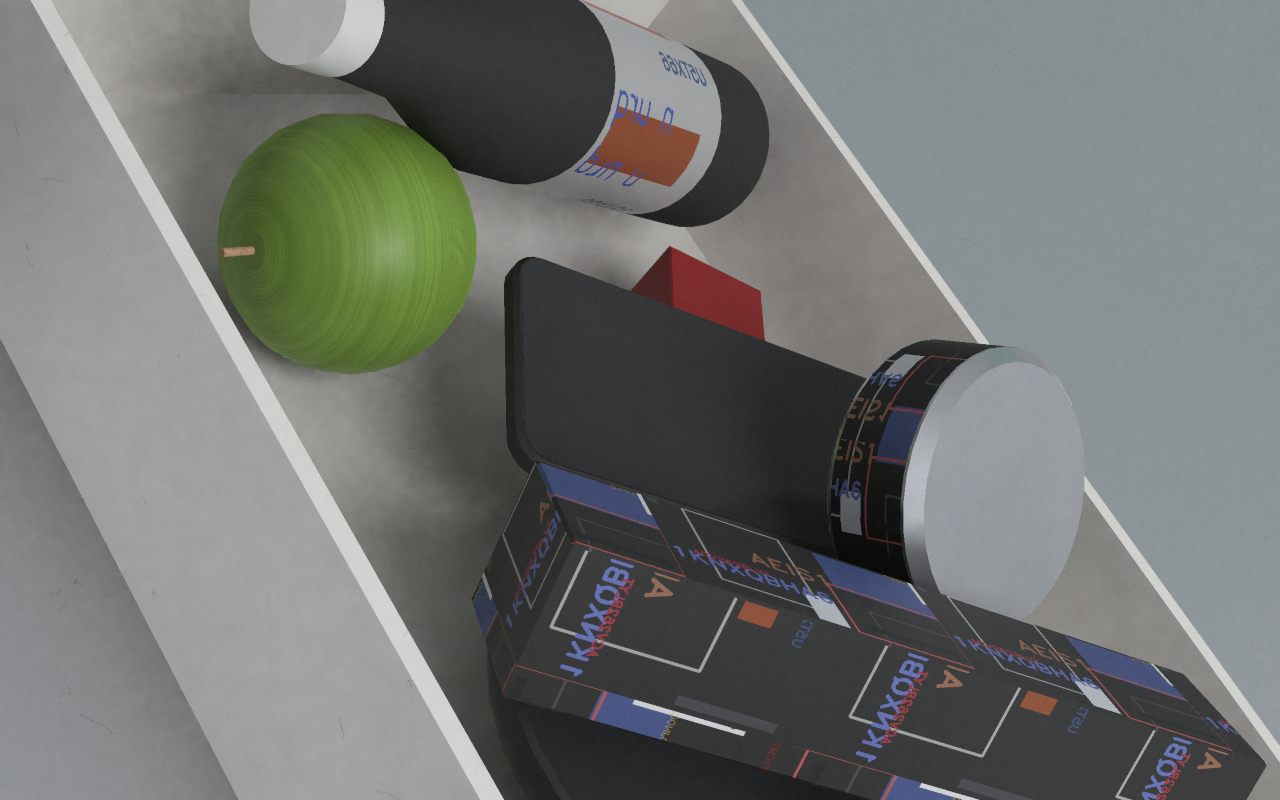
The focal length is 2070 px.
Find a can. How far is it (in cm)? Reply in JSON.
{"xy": [960, 474], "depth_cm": 57.6}
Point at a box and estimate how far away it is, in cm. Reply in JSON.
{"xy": [825, 664], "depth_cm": 50.6}
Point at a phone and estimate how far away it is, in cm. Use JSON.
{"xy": [669, 404], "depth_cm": 60.8}
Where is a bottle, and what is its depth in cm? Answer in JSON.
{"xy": [543, 96], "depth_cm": 58.6}
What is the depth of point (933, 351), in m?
0.593
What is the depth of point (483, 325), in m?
0.667
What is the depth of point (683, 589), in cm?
48.8
